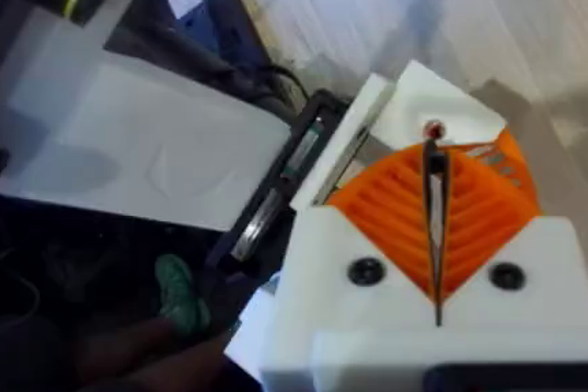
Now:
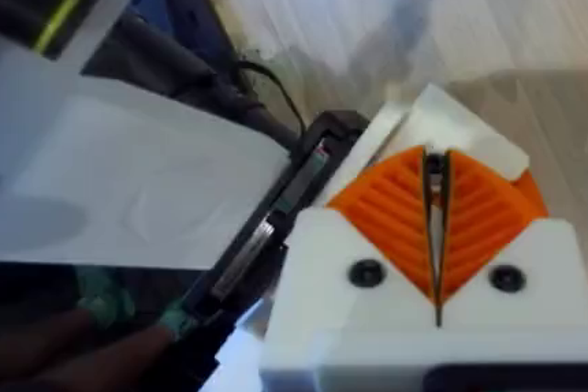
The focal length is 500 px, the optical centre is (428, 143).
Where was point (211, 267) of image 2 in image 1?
[229, 229]
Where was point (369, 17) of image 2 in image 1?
[388, 23]
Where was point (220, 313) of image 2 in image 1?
[241, 276]
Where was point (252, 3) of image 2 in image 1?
[285, 18]
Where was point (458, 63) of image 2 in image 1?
[471, 61]
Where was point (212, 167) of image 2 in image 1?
[218, 142]
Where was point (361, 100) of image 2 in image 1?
hidden
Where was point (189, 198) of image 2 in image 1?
[200, 169]
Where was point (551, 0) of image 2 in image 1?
out of view
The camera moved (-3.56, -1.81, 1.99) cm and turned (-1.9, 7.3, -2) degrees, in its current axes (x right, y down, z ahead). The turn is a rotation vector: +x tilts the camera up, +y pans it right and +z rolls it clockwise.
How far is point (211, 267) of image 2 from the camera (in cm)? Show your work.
Same point in image 1: (229, 229)
Lens distortion: small
With the camera's turn undone = (229, 229) rotated by (1.9, -7.3, 2) degrees = (149, 208)
Parallax in x = 149 - 211 = -62 px
Pixels from centre = 149 - 428 = -279 px
Depth = (focal length * move right - pixels from centre * move ahead) / parallax = (500 * (-3.56) - (-279) * 1.99) / (-62) = (-1780 - (-555.21)) / (-62) = -1224.79 / (-62) = 19.8 cm
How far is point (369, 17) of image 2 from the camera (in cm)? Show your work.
Same point in image 1: (388, 23)
Lens distortion: small
With the camera's turn undone = (388, 23) rotated by (1.9, -7.3, 2) degrees = (327, 0)
Parallax in x = 327 - 369 = -42 px
Pixels from centre = 327 - 428 = -101 px
Depth = (focal length * move right - pixels from centre * move ahead) / parallax = (500 * (-3.56) - (-101) * 1.99) / (-42) = (-1780 - (-200.99)) / (-42) = -1579.01 / (-42) = 37.6 cm
